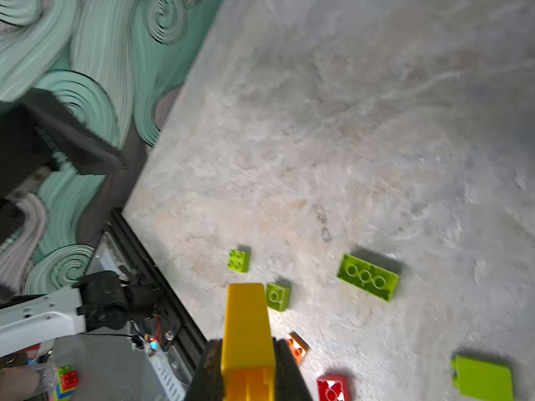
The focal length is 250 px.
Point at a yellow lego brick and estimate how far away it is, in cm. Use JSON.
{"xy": [248, 346], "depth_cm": 7.6}
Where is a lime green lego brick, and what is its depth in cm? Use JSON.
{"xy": [358, 272], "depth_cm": 31.8}
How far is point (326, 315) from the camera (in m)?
0.343
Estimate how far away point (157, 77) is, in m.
0.644
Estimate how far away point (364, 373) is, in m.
0.308
